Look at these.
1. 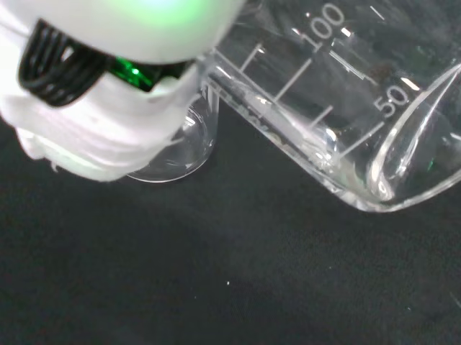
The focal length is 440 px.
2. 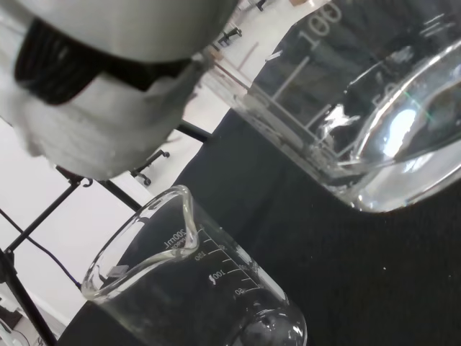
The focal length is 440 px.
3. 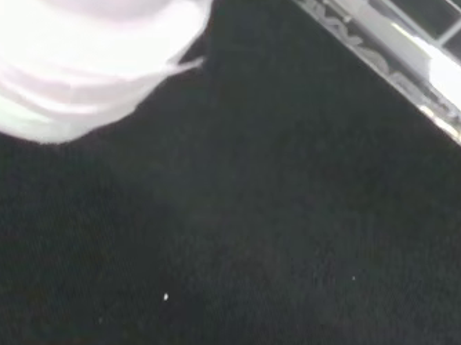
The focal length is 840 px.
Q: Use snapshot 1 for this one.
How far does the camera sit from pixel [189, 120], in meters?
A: 0.254 m
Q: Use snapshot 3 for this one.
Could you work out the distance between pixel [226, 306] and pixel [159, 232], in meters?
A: 0.026 m
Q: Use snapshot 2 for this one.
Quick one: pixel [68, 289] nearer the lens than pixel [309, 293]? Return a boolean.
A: False
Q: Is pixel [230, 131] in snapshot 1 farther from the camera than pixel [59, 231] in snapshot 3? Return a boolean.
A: True
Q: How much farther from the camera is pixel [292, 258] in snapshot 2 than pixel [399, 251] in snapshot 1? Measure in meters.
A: 0.063 m
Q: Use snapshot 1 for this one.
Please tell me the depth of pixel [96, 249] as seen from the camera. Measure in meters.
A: 0.214 m
